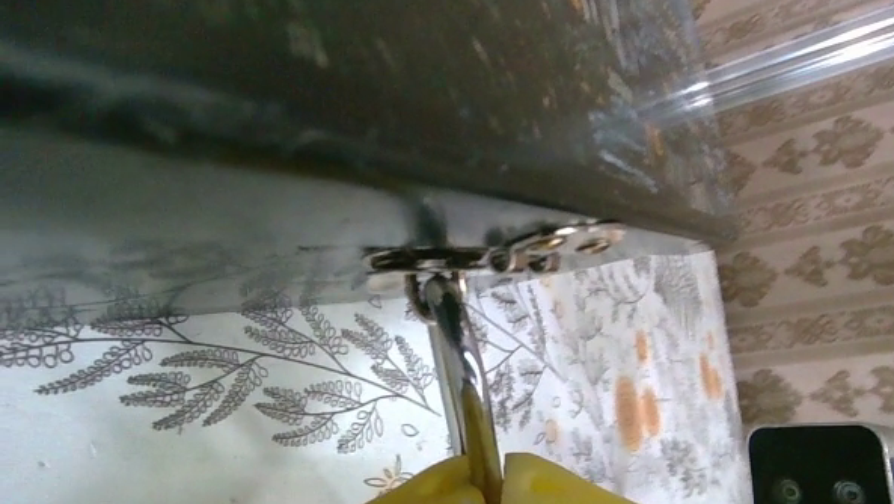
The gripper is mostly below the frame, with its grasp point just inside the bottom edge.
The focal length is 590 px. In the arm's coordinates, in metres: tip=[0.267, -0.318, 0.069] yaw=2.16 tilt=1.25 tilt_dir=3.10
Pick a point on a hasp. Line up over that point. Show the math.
Hasp: at (498, 254)
Where the gripper would land: (270, 496)
Offset right in the image ≈ -0.023 m (measured parallel to the ground, though from here the point appears right of the landing spot)
Offset up in the image ≈ 0.029 m
Image right, in the arm's axes = (cos(yaw), sin(yaw)) = (cos(2.16), sin(2.16)) = (-0.556, 0.831)
Image up, in the arm's axes = (-sin(yaw), cos(yaw)) = (-0.831, -0.556)
Move = offset right * image right + offset up * image up = -0.023 * (-0.556, 0.831) + 0.029 * (-0.831, -0.556) = (-0.011, -0.035) m
Goal = tip + move = (0.267, -0.318) + (-0.011, -0.035) = (0.256, -0.353) m
Distance to move = sqrt((-0.011)^2 + (-0.035)^2) = 0.037 m
Lined up before the move (within 0.02 m)? 0.037 >= 0.02, so no
